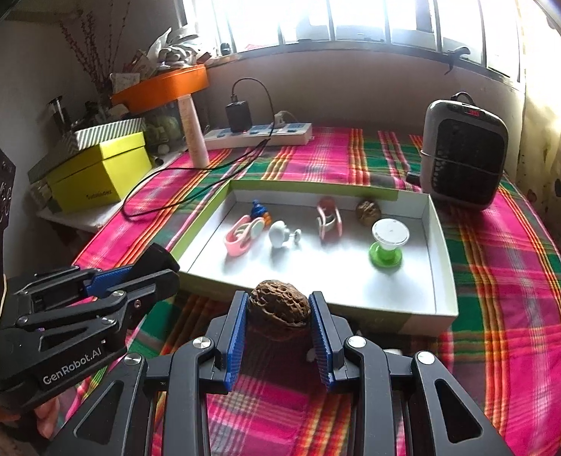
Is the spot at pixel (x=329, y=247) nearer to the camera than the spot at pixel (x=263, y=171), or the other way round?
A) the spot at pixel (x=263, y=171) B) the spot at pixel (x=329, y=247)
B)
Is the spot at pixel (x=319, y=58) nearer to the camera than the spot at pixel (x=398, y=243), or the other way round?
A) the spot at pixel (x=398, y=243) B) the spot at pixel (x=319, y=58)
A)
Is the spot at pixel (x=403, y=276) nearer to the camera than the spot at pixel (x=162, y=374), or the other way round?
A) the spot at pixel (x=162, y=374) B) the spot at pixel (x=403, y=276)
A)
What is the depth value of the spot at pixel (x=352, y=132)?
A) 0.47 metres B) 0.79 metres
A)
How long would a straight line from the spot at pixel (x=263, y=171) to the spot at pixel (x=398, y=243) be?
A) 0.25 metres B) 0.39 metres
A)
